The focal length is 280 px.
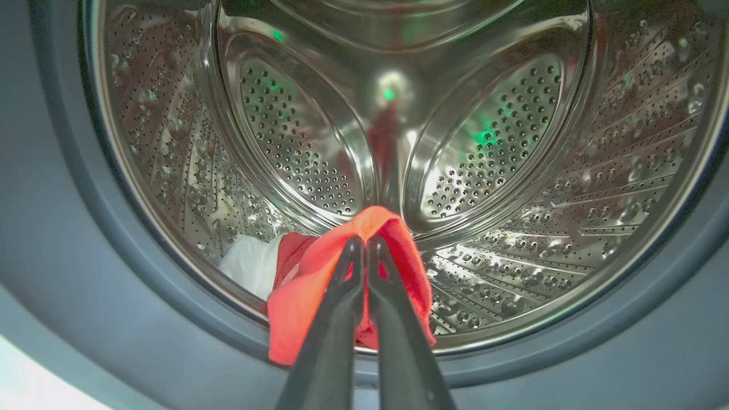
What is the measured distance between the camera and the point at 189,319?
173 mm

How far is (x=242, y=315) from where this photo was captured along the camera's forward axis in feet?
0.630

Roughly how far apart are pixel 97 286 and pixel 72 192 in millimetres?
48

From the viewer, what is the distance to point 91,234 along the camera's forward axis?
136 millimetres

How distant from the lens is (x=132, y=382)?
0.128 metres

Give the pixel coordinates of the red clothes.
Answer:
(301, 295)

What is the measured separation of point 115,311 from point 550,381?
23.4cm

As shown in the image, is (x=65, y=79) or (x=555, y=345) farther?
(x=555, y=345)

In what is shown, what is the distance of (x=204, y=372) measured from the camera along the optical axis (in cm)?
15.7

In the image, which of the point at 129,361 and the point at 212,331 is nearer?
the point at 129,361

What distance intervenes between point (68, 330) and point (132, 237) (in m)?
0.058

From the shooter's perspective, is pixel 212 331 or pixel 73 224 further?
pixel 212 331

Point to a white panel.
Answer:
(253, 265)

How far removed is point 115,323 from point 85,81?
0.119 metres

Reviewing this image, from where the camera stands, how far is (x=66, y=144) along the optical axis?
119 mm

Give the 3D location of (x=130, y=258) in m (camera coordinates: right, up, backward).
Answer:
(-0.136, -0.034, -0.156)

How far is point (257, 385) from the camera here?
169 mm

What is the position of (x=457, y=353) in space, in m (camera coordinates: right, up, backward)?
(0.066, -0.108, -0.191)

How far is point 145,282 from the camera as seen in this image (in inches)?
6.32
